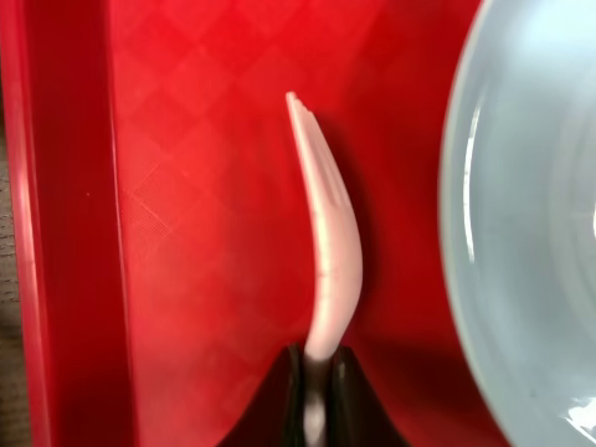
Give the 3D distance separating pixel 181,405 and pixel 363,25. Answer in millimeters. 105
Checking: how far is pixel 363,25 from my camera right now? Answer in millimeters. 100
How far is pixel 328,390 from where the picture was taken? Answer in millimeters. 90
